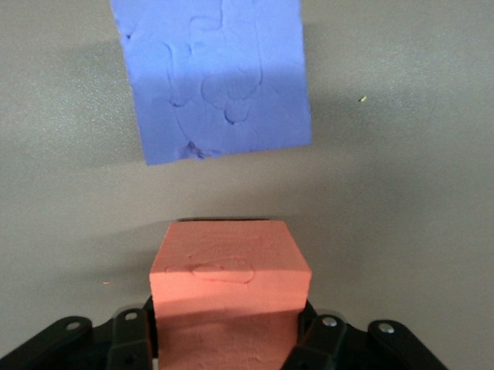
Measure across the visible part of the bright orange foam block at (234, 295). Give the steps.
True size ~ 6.2 cm
Edges: (152, 295), (306, 295)
Size in pixels = 306 - 152 = 154 px
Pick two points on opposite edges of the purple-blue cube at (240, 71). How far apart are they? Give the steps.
True size ~ 6.0 cm
Edges: (130, 82), (304, 66)
Size in pixels = sqrt((304 - 130)**2 + (82 - 66)**2) = 175 px
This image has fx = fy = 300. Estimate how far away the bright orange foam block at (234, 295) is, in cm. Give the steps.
Distance = focal length * true size / size in pixels = 300 * 6.2 / 154 = 12.1 cm
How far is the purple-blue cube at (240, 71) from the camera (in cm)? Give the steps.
Distance = focal length * true size / size in pixels = 300 * 6.0 / 175 = 10.3 cm
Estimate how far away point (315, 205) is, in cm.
18.0
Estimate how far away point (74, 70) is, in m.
0.15
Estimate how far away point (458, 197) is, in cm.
18.8
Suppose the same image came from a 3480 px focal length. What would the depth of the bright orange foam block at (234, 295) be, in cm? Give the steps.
Distance = focal length * true size / size in pixels = 3480 * 6.2 / 154 = 140.1 cm
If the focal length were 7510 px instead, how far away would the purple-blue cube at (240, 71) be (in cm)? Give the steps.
Distance = focal length * true size / size in pixels = 7510 * 6.0 / 175 = 257.5 cm
